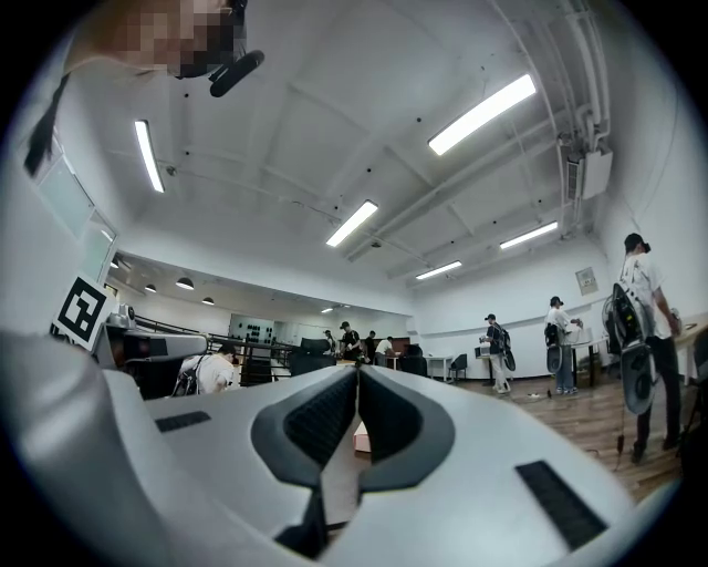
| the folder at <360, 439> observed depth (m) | 0.45 |
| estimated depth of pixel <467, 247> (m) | 3.38 |
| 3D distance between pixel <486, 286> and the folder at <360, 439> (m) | 4.87 |
